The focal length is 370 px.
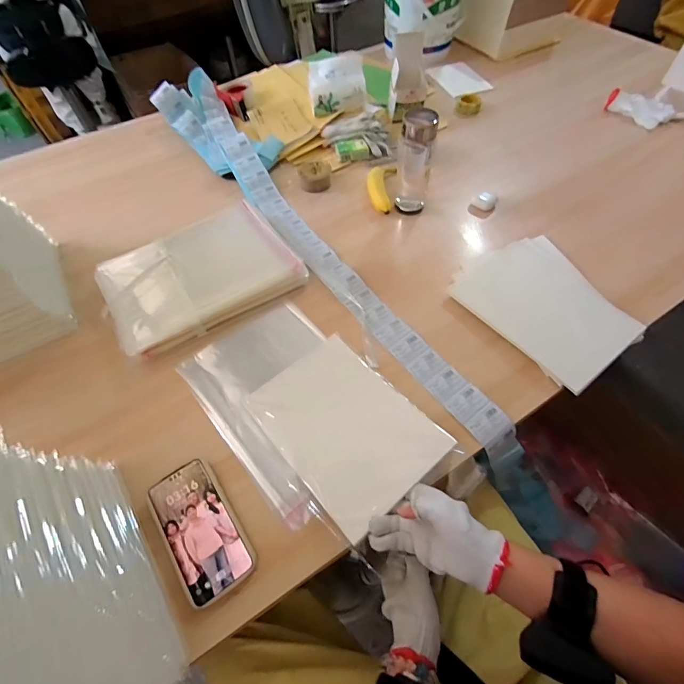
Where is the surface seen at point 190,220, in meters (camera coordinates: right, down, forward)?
(-0.335, -0.269, 0.814)

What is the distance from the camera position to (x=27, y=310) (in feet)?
1.928

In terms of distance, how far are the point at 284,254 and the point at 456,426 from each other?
0.426 meters

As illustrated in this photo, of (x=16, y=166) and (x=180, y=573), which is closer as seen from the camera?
(x=180, y=573)

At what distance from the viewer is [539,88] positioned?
1177mm

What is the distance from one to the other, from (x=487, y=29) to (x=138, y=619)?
1.628m

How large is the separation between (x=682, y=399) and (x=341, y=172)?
1.758 metres

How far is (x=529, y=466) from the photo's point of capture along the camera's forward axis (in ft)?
3.411

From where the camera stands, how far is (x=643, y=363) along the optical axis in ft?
5.356

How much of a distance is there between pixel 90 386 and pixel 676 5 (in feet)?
8.471

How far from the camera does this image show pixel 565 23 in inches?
47.88

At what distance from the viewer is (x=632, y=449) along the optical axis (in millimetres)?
940

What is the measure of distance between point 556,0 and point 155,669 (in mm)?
1807

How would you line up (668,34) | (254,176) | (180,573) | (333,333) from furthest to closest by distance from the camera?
(668,34), (254,176), (333,333), (180,573)

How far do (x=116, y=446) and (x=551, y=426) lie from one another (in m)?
1.104

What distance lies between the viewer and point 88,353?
0.635 m

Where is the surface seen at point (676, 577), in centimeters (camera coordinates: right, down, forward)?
(81.5, 57.4, 89.3)

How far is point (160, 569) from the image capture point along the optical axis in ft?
1.456

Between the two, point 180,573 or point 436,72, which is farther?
point 436,72

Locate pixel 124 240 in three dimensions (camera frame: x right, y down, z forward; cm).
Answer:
(-46.9, -21.9, 79.2)

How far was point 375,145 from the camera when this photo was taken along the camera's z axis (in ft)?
2.950

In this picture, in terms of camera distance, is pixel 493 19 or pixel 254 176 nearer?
pixel 254 176

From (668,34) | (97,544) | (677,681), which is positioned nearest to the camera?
(677,681)
